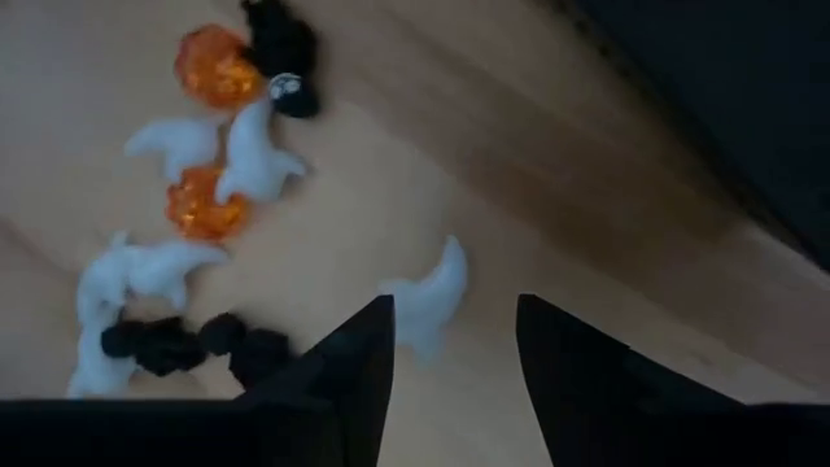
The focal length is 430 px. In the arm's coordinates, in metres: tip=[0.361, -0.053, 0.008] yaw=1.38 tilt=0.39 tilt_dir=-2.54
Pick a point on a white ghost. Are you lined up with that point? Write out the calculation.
White ghost: at (261, 167)
Going straight down, the gripper lands at: (466, 294)
Offset right in the image ≈ -0.060 m
Offset up in the image ≈ 0.035 m
Image right, in the arm's axes = (cos(yaw), sin(yaw)) = (cos(1.38), sin(1.38)) = (0.190, 0.982)
Image up, in the arm's axes = (-sin(yaw), cos(yaw)) = (-0.982, 0.190)
Move = offset right * image right + offset up * image up = -0.060 * (0.190, 0.982) + 0.035 * (-0.982, 0.190) = (-0.046, -0.052) m
Goal = tip + move = (0.361, -0.053) + (-0.046, -0.052) = (0.315, -0.105) m
Distance to move = sqrt((-0.046)^2 + (-0.052)^2) = 0.069 m
Lined up (within 0.02 m)? 0.069 >= 0.02, so no
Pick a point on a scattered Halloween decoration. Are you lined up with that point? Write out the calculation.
Scattered Halloween decoration: at (223, 82)
Going straight down, the gripper lands at: (466, 294)
Offset right in the image ≈ -0.074 m
Offset up in the image ≈ 0.062 m
Image right, in the arm's axes = (cos(yaw), sin(yaw)) = (cos(1.38), sin(1.38)) = (0.190, 0.982)
Image up, in the arm's axes = (-sin(yaw), cos(yaw)) = (-0.982, 0.190)
Move = offset right * image right + offset up * image up = -0.074 * (0.190, 0.982) + 0.062 * (-0.982, 0.190) = (-0.075, -0.061) m
Goal = tip + move = (0.361, -0.053) + (-0.075, -0.061) = (0.286, -0.114) m
Distance to move = sqrt((-0.075)^2 + (-0.061)^2) = 0.097 m
Lined up (within 0.02 m)? 0.097 >= 0.02, so no
